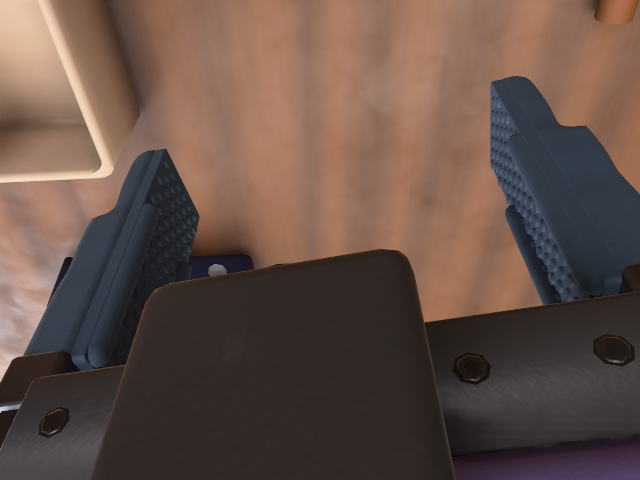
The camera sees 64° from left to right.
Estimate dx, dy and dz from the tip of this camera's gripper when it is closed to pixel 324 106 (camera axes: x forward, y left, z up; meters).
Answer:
(0.147, 0.001, 0.053)

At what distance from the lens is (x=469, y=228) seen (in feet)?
1.214

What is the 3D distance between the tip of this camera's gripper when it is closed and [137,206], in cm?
5.8

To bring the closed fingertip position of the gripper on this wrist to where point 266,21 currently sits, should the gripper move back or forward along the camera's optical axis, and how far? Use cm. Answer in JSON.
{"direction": "forward", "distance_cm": 11.3}

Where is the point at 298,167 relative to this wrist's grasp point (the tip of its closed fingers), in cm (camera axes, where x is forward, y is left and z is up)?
(17.6, 1.7, 2.1)

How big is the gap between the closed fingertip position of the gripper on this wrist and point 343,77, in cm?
15.1

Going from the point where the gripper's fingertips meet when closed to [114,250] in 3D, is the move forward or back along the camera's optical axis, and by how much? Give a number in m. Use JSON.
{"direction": "back", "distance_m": 0.035}

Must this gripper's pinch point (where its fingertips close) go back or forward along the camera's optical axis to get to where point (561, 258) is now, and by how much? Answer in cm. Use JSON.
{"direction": "back", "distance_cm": 5.3}

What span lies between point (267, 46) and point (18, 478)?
0.250m

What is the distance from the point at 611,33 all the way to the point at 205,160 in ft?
0.802

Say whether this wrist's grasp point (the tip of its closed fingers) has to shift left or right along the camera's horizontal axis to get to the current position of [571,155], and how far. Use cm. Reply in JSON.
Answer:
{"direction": "right", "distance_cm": 5.0}

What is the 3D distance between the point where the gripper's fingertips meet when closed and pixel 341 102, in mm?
156

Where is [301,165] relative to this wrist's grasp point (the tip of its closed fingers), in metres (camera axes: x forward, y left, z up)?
(0.175, 0.015, 0.022)

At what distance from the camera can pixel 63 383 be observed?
0.266 feet

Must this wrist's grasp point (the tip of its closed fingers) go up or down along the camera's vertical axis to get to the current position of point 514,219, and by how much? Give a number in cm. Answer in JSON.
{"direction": "down", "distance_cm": 2.1}

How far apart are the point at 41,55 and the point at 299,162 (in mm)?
155

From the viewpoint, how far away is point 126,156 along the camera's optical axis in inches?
12.80

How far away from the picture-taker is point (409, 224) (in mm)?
367

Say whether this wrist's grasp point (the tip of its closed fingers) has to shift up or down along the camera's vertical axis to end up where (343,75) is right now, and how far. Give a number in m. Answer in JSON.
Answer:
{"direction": "up", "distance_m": 0.068}

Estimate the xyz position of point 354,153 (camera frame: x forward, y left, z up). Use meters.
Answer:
(0.326, -0.022, 0.055)
